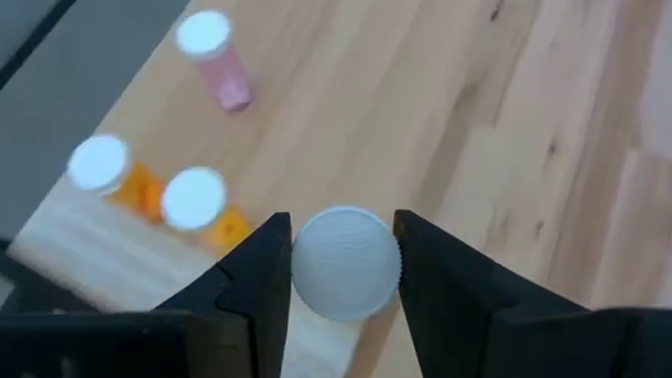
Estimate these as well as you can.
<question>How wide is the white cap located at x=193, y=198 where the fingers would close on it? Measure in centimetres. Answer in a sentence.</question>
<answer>Side to side, the width of the white cap located at x=193, y=198 is about 2.8 cm.</answer>
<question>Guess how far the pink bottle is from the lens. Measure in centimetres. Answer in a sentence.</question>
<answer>By my estimate, the pink bottle is 20.4 cm from the camera.</answer>
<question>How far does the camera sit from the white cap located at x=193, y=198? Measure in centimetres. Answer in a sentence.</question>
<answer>The z-distance from the camera to the white cap located at x=193, y=198 is 16.6 cm.</answer>
